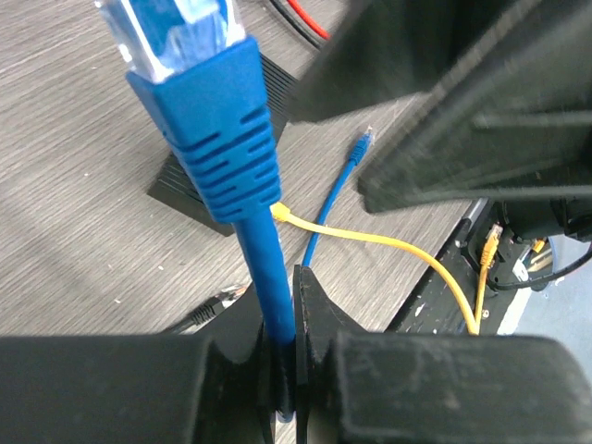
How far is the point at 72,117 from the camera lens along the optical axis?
0.26 m

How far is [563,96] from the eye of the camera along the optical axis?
0.11 metres

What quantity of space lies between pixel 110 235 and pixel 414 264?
276 mm

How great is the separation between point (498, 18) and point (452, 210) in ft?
1.04

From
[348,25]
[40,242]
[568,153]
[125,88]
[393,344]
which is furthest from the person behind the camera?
[125,88]

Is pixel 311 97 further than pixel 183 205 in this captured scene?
No

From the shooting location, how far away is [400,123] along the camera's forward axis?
0.40 meters

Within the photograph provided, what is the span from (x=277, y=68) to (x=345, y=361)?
31.9 cm

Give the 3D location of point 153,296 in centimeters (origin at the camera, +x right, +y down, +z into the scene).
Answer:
(-9.6, 5.0, 26.7)

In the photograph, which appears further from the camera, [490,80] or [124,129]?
[124,129]

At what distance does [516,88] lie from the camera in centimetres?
10.0

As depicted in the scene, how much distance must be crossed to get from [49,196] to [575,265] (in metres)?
0.47

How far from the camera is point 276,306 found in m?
0.08

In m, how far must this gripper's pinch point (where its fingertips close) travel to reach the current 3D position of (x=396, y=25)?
0.11

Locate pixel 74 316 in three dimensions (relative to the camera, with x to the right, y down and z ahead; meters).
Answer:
(-0.136, 0.058, 0.242)

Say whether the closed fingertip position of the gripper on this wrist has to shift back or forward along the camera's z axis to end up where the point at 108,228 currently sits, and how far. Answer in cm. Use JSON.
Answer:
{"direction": "forward", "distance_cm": 11.2}

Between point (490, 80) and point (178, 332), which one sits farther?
point (178, 332)

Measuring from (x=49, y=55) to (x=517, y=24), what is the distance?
0.926ft

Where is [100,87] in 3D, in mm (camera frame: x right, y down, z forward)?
(-137, -94, 276)

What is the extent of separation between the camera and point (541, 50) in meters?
0.09

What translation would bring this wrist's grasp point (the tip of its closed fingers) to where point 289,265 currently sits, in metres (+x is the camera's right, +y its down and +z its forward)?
(-0.001, 0.016, 0.175)

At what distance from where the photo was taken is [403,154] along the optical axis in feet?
0.34

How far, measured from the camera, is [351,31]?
0.496 ft

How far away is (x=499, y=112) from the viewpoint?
104mm

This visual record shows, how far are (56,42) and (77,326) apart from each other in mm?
190

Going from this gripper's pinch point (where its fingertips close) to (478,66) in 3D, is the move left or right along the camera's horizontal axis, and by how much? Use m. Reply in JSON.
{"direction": "right", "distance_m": 0.050}

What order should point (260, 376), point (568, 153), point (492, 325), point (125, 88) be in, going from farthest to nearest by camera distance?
1. point (492, 325)
2. point (125, 88)
3. point (568, 153)
4. point (260, 376)
